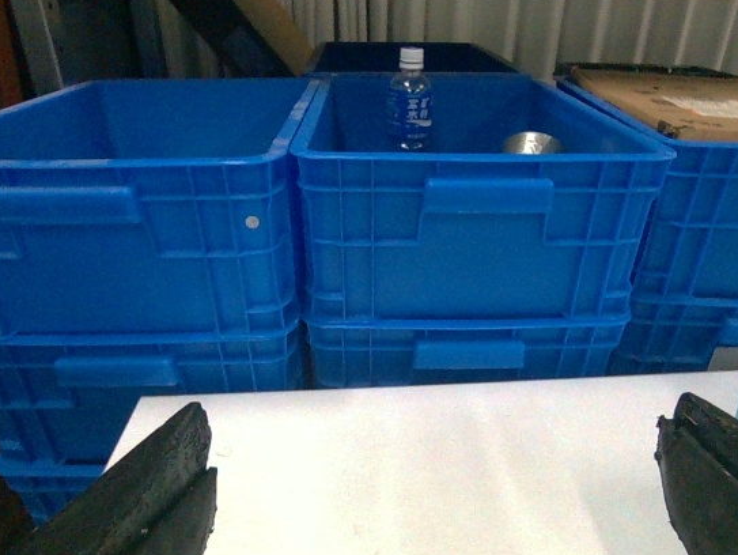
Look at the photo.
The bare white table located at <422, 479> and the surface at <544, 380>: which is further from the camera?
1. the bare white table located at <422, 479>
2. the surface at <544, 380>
2
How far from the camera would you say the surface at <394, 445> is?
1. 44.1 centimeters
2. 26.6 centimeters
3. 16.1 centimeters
1
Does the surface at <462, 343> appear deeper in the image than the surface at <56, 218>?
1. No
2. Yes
2
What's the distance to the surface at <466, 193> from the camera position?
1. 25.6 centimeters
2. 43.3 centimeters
2
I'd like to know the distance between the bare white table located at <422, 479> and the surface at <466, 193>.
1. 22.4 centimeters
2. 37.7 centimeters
1
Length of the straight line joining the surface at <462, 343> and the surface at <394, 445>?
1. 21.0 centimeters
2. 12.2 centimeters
2
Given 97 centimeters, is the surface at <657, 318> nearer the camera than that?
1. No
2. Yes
2
